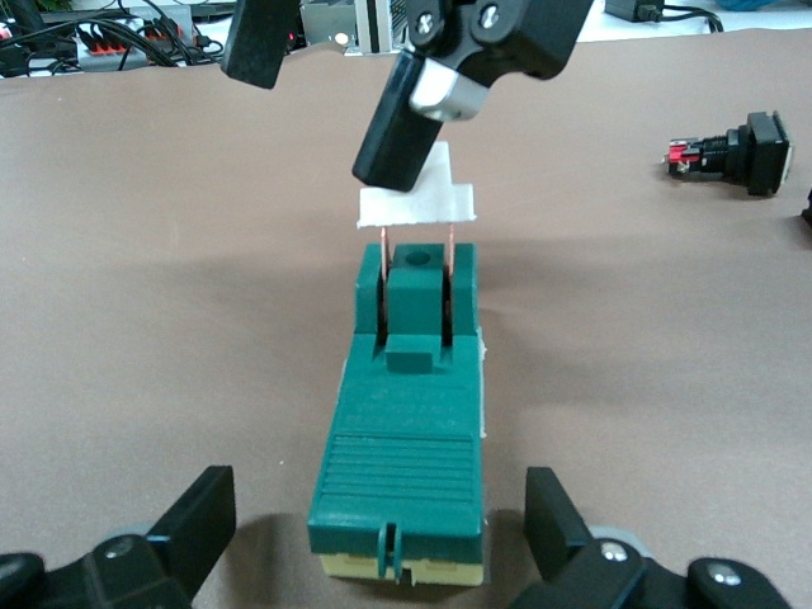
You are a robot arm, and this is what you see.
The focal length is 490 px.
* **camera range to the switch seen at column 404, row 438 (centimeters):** 13.6
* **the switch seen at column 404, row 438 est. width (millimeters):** 43
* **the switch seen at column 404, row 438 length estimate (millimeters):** 108
